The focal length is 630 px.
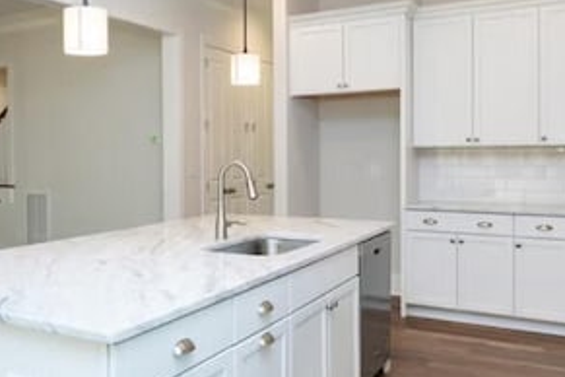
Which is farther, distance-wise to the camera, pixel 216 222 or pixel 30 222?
pixel 30 222

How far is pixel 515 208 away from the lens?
498cm

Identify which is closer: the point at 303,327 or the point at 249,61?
the point at 303,327

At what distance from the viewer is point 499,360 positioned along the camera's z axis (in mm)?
4293

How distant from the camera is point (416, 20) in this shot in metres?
5.29

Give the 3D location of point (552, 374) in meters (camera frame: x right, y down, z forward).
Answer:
(1.53, 1.07, 4.09)

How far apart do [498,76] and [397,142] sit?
1.07 m

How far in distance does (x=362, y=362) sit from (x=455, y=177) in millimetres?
2608

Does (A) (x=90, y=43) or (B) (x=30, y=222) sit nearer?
(A) (x=90, y=43)

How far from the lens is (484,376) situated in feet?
13.1

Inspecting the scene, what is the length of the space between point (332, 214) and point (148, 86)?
223cm

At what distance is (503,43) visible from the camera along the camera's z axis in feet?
16.7

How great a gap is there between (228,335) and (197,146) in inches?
164

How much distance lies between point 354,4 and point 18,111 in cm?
396

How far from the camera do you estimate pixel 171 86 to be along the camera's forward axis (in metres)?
5.79

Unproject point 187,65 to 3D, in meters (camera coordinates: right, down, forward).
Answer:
(-0.91, -1.17, 5.87)

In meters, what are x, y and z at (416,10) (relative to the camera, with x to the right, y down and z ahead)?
(1.04, -1.43, 5.27)

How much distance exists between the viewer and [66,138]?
6.75m

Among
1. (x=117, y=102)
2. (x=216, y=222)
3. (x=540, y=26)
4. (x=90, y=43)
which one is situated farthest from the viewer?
(x=117, y=102)

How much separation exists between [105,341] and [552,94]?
4.36 m

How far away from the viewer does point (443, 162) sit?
563 cm

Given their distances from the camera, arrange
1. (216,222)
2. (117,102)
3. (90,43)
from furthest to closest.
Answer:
(117,102) → (216,222) → (90,43)

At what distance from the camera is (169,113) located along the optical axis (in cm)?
582
